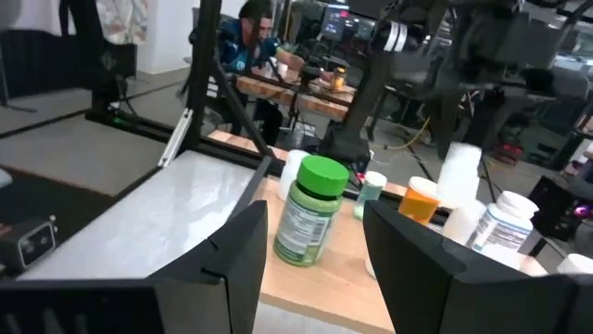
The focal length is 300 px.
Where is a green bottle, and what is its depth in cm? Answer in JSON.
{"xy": [310, 223], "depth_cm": 25.9}
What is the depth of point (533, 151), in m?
4.678
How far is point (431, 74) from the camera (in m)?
0.298
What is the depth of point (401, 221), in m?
0.085
